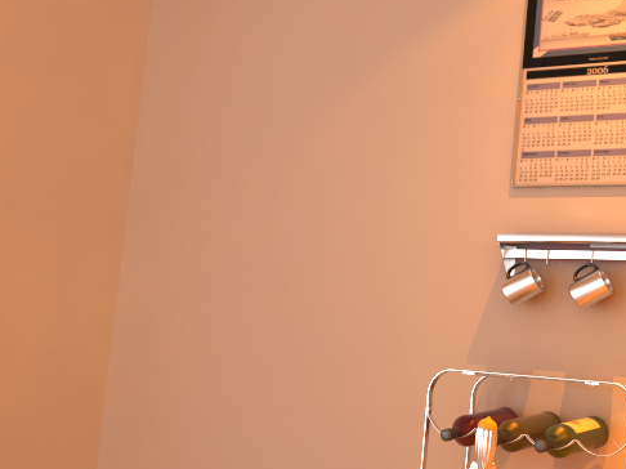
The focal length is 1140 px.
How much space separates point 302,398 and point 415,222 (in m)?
0.58

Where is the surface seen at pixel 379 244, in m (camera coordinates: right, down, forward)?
(0.18, 0.03, 3.04)

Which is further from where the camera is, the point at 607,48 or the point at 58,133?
the point at 58,133

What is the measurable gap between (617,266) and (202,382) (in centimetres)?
131

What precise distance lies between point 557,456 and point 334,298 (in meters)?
0.90

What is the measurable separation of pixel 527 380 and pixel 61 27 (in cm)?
173

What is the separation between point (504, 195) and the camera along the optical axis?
2.82m

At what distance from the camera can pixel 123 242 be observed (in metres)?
3.64

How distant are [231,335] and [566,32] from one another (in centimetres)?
128

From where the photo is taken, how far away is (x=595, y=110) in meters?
2.70

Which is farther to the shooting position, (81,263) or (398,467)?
(81,263)

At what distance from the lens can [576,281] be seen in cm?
258

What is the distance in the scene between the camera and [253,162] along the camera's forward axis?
3358 millimetres

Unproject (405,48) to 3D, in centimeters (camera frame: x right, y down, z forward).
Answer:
(25, -50, 308)

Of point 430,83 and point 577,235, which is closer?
point 577,235

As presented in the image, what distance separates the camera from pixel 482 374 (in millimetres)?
2523

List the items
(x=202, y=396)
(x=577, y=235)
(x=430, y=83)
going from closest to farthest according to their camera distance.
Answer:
(x=577, y=235) → (x=430, y=83) → (x=202, y=396)

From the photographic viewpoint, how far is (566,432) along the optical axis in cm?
238

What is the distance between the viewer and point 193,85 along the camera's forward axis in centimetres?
356

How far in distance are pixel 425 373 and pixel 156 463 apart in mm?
961

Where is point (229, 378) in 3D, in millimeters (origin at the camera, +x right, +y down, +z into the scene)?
(-233, 408, 3285)

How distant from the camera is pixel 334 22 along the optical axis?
10.7 ft

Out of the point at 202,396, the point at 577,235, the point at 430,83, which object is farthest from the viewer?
the point at 202,396
